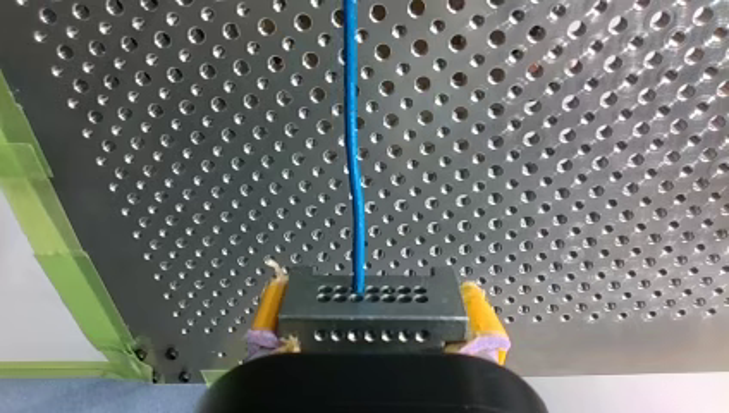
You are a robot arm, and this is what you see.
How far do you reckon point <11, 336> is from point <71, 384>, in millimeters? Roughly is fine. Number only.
99

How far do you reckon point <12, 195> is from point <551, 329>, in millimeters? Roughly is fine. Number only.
400

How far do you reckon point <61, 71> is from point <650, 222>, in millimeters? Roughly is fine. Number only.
373

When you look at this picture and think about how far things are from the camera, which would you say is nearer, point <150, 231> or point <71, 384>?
point <150, 231>

